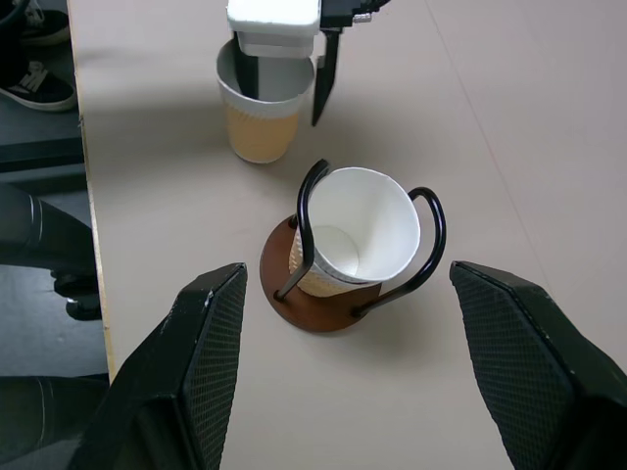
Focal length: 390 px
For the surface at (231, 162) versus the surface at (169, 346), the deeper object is the surface at (231, 162).
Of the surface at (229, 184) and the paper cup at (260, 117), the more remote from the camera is the surface at (229, 184).
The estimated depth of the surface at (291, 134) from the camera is 32.6 centimeters.
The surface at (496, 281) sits 8.3 centimeters from the camera.
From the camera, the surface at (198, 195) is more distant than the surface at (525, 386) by 25.6 centimeters.
